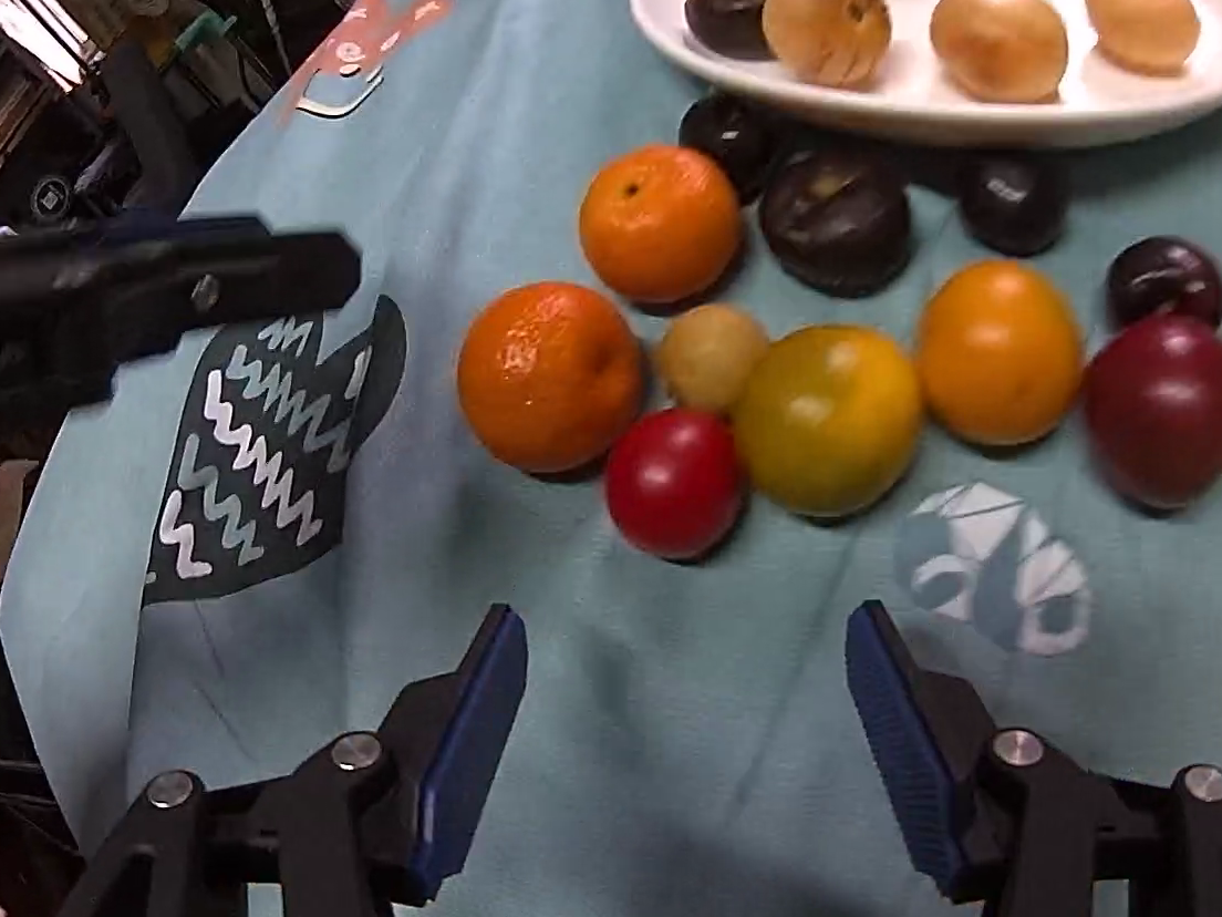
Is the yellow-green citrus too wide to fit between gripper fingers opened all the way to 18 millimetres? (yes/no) Yes.
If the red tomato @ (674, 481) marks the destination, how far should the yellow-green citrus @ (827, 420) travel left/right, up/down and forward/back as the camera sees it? 29 millimetres left; 12 millimetres down; 13 millimetres forward.
